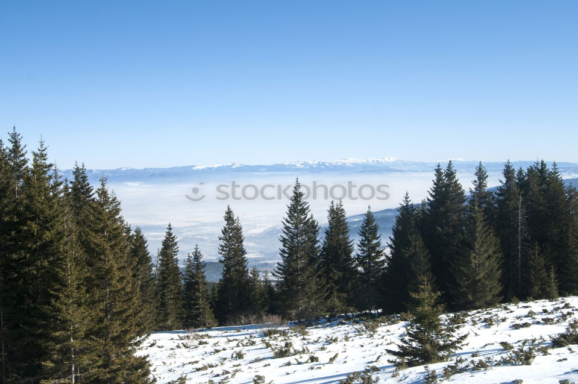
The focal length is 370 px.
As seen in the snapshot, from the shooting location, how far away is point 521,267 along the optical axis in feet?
121

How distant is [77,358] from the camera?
14677 millimetres

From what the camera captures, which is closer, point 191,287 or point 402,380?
point 402,380

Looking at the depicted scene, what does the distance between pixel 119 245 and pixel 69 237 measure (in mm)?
2141

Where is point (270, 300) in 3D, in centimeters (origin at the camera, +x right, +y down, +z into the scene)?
(-252, 1518, 5108)

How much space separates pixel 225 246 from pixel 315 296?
15722 millimetres

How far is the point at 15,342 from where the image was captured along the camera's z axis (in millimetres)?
16031

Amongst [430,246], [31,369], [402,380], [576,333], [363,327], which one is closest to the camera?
[402,380]

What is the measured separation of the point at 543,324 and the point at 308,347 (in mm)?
11862

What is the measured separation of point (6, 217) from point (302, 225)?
31.7 m

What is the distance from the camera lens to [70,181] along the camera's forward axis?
1604 inches

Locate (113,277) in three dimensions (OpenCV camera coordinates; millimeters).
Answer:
(-7986, 3905, 16622)

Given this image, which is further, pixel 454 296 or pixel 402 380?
pixel 454 296

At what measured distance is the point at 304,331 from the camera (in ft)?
81.5

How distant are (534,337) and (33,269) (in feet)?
71.5

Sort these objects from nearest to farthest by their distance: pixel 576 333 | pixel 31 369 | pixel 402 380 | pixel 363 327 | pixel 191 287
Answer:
pixel 402 380 < pixel 576 333 < pixel 31 369 < pixel 363 327 < pixel 191 287

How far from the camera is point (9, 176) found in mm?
20394

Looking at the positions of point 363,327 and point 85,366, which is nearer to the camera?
point 85,366

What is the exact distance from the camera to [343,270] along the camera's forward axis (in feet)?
154

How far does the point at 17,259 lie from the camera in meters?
16.6

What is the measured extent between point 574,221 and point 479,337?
2663cm

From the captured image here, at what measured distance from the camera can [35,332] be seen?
47.7ft

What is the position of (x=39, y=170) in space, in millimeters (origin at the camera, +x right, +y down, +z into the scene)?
(-11862, -1024, 17363)
